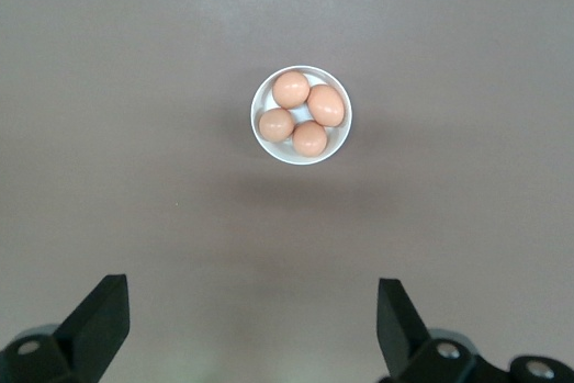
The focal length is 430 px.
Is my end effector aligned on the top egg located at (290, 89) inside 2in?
No

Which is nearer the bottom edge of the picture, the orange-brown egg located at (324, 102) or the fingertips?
The fingertips

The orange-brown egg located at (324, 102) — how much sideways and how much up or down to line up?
Right 2.4in / up 2.2in

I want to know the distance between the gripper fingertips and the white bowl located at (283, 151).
14.2in

